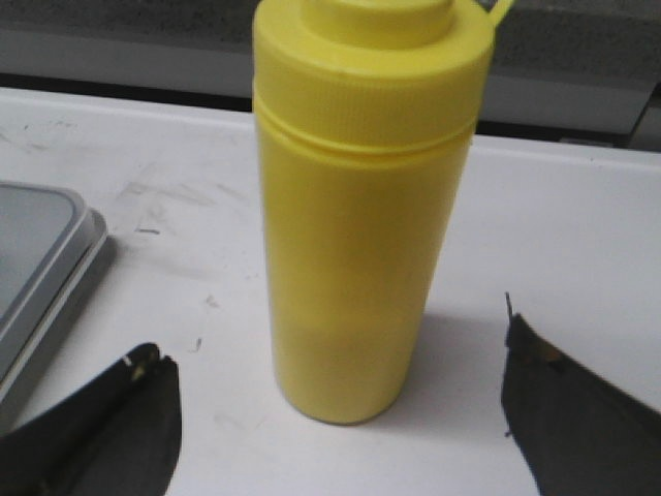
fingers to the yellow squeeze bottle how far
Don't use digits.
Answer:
seven centimetres
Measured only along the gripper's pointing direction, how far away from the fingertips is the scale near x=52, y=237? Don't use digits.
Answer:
thirteen centimetres
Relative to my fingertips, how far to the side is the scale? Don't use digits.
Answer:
left by fourteen centimetres
